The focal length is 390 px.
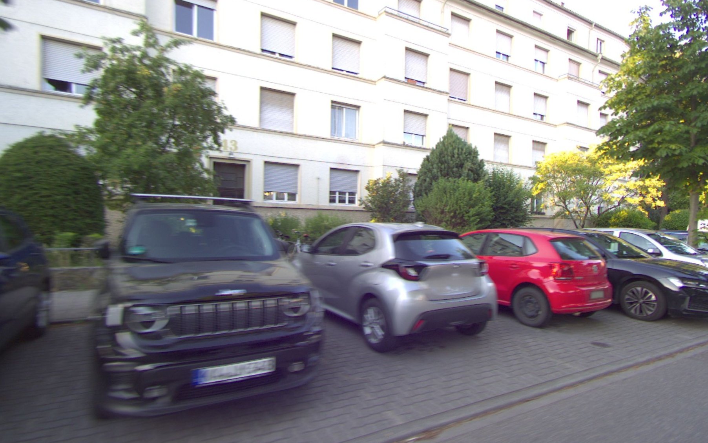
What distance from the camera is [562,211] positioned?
2397 centimetres

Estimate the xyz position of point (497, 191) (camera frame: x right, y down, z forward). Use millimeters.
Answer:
(5972, -1218, 15947)

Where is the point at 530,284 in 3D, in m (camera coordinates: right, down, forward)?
(2.71, 0.94, 5.88)

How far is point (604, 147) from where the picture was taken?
35.0 feet

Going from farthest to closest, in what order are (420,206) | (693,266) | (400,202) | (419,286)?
(400,202)
(420,206)
(693,266)
(419,286)

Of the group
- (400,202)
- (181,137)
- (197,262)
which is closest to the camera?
(197,262)

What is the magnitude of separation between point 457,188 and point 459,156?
2208 millimetres

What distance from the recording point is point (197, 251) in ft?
12.0

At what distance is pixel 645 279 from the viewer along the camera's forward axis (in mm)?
6500

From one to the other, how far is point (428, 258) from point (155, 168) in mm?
8140

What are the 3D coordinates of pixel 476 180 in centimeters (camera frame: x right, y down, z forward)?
(446, -142, 1396)

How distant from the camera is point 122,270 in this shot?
3.10m

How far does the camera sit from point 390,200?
56.3 feet

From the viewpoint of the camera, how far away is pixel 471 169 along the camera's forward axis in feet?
51.8

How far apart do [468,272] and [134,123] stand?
8.82 m

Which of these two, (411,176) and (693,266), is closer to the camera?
(693,266)

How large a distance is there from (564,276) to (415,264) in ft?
8.75

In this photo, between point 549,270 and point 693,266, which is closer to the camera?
point 549,270

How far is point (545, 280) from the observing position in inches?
225

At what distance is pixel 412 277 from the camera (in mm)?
4435

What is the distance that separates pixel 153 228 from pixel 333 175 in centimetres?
1429

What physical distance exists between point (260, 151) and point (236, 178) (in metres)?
1.55

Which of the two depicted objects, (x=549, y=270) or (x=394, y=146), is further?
(x=394, y=146)
